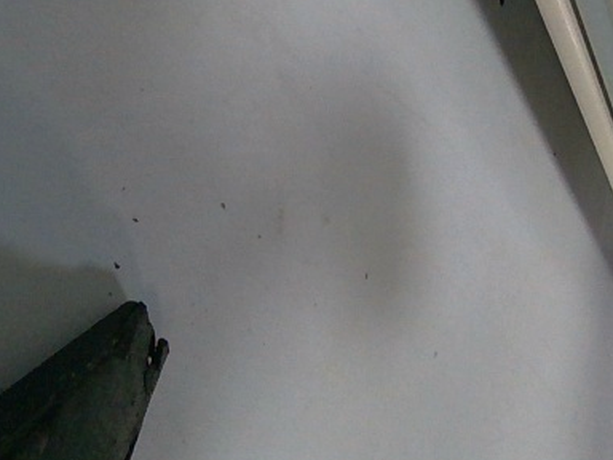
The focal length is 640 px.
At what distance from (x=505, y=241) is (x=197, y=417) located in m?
0.14

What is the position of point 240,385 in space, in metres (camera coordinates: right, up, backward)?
(-0.012, -0.029, -0.122)

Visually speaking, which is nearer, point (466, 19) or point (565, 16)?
point (565, 16)

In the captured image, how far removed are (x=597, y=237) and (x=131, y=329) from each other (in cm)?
26.9

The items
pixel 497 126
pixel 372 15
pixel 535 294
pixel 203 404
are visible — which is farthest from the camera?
pixel 535 294

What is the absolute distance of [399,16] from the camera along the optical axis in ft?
0.51

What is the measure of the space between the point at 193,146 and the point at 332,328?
0.183 feet

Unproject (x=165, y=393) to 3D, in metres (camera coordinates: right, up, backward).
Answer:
(-0.023, -0.027, -0.108)

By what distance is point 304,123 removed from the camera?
5.14 inches

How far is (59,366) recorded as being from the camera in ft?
0.27

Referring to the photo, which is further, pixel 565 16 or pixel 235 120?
pixel 565 16

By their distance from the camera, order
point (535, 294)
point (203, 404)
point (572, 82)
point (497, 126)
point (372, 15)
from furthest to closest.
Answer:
1. point (535, 294)
2. point (497, 126)
3. point (572, 82)
4. point (372, 15)
5. point (203, 404)

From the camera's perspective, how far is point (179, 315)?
0.359 feet

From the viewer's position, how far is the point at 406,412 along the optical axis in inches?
6.73

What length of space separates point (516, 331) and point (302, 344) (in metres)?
0.12

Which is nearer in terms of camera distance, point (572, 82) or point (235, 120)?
point (235, 120)

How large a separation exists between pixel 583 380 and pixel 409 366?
0.17 meters

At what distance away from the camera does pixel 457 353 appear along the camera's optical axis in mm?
193

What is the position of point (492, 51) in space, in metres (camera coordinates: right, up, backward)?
(0.059, 0.056, -0.197)

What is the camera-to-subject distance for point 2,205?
0.09m

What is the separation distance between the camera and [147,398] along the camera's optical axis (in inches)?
4.04

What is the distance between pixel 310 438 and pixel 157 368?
1.93 inches

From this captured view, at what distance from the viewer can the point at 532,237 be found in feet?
0.77
